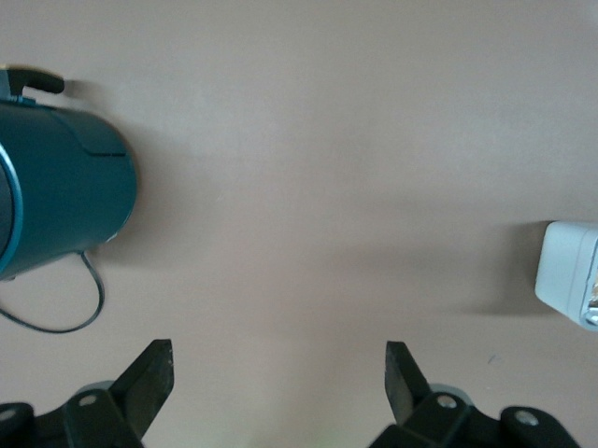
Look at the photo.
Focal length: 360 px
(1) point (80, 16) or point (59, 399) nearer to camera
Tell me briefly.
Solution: That would be point (80, 16).
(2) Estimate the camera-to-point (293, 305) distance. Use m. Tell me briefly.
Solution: Approximately 0.646m.
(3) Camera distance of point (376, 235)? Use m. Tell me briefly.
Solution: 0.620m.
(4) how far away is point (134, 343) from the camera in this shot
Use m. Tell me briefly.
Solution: Roughly 0.666m from the viewpoint.
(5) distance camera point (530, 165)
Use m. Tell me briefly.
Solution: 0.595m, roughly.
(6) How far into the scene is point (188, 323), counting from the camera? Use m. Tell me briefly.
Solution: Somewhere near 0.656m.
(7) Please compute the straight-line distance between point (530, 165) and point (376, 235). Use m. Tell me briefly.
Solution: About 0.278m apart.
